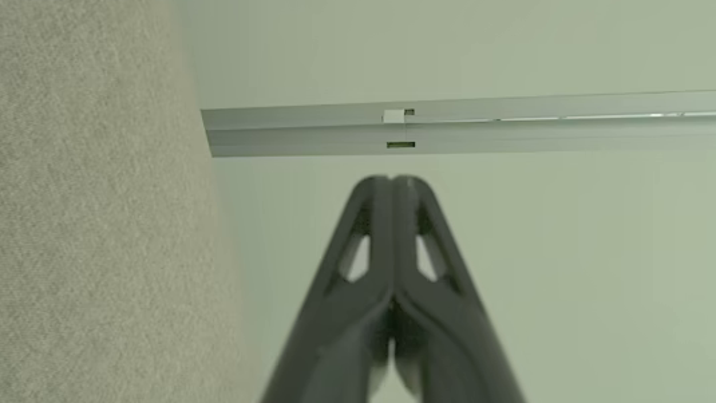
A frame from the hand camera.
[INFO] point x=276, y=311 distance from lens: 958 millimetres
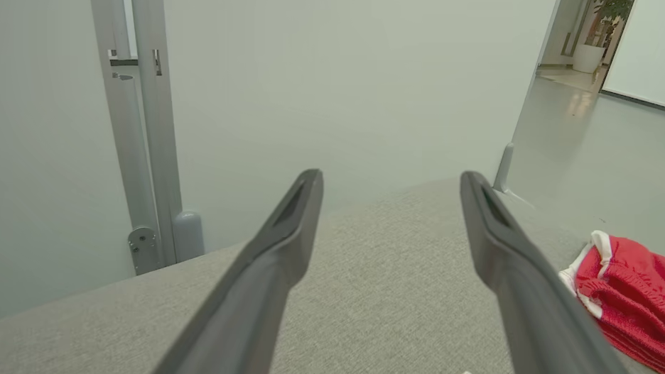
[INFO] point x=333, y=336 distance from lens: 261 millimetres
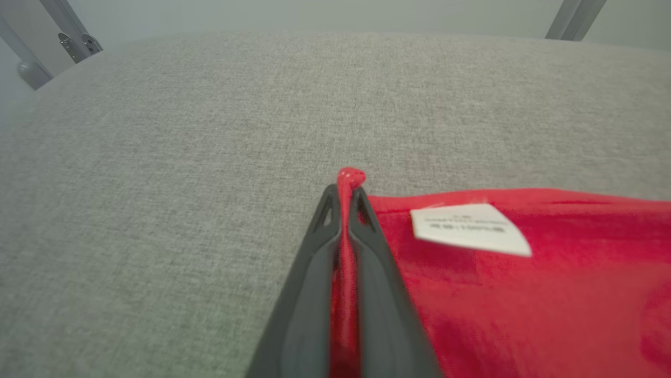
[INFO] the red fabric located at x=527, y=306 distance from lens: 81 millimetres
